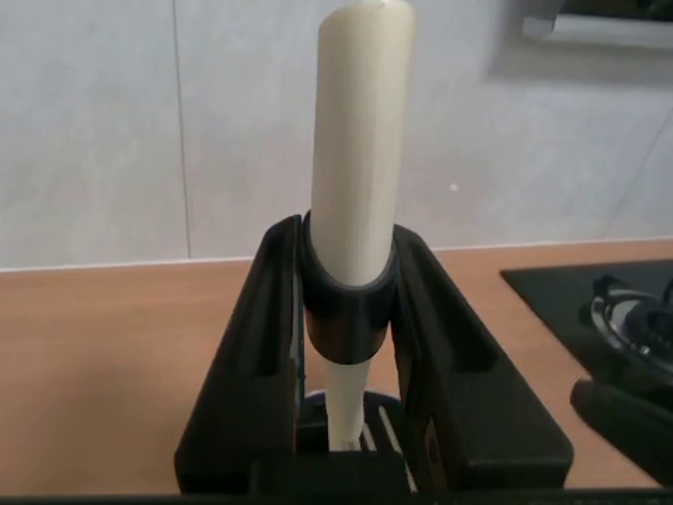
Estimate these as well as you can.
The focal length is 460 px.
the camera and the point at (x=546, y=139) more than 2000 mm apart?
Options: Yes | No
No

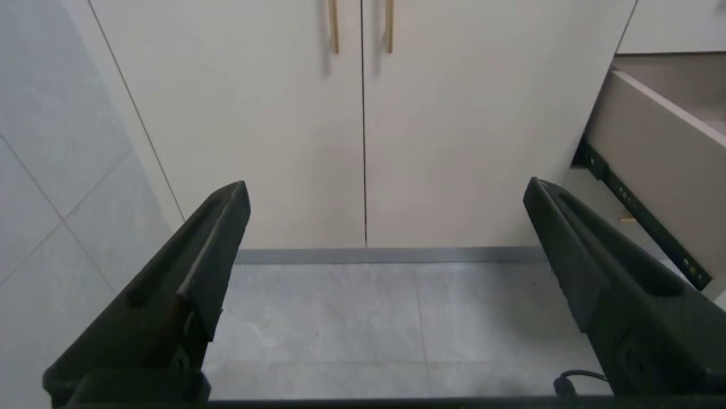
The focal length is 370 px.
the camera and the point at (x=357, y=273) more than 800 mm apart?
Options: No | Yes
Yes

